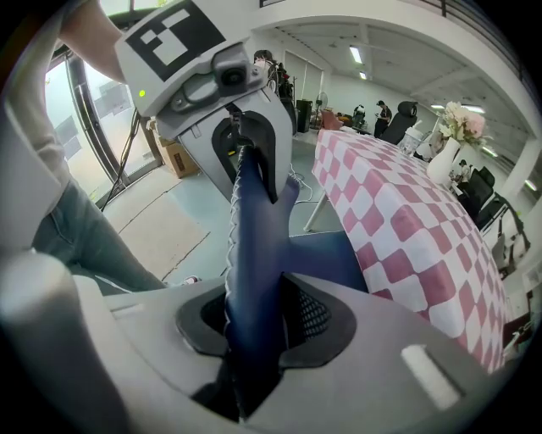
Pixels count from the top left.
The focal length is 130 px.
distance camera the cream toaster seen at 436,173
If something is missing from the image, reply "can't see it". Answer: can't see it
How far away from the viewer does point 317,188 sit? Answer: 54.3 inches
